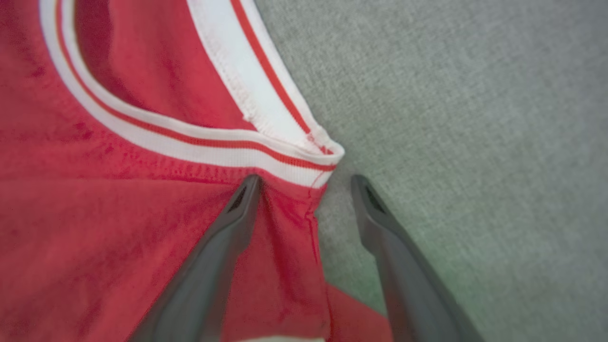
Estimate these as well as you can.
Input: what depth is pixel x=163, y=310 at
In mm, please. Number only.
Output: 55
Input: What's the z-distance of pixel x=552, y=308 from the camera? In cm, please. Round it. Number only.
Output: 8
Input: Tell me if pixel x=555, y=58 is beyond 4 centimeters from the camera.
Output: Yes.
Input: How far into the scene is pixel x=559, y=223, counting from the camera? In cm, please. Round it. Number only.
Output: 8
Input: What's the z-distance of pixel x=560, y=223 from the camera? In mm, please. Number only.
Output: 79
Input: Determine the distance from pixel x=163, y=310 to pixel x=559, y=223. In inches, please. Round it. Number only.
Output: 5
